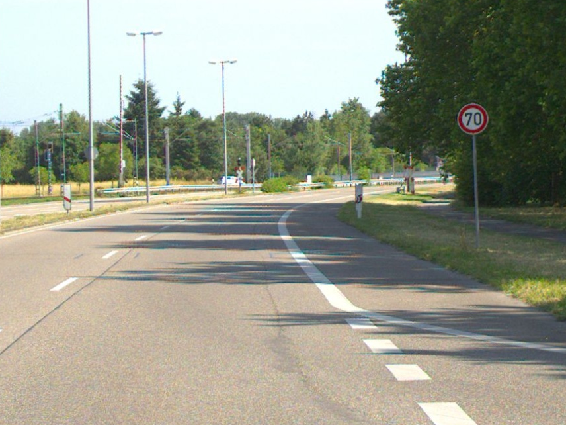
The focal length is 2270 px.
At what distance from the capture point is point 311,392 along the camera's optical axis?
16.0m

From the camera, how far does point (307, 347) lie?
20173 mm

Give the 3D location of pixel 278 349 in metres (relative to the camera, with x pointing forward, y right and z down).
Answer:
(19.86, -0.04, 1.19)

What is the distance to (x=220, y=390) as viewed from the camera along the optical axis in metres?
16.1

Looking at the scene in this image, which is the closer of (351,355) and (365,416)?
(365,416)

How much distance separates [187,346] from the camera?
795 inches

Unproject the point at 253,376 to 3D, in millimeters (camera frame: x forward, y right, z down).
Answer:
(17282, -225, 1238)

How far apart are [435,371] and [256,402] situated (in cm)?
251

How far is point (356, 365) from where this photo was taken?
59.7ft

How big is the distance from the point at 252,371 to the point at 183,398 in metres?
2.01

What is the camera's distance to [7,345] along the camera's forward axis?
20.4 meters

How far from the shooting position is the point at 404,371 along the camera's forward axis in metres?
17.5

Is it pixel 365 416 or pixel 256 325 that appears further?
pixel 256 325

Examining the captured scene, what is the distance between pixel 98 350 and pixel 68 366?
143 centimetres

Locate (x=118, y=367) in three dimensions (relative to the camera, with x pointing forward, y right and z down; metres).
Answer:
(17.95, -1.30, 1.22)

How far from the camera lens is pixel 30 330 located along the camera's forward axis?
2207 cm

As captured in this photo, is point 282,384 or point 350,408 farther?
point 282,384

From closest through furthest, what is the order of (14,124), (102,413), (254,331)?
(102,413)
(254,331)
(14,124)

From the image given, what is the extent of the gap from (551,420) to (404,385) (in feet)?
8.02

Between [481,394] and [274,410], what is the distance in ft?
5.75

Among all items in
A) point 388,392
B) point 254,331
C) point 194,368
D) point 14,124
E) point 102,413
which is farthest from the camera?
point 14,124

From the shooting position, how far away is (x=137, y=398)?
1560 centimetres

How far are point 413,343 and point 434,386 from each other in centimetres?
434
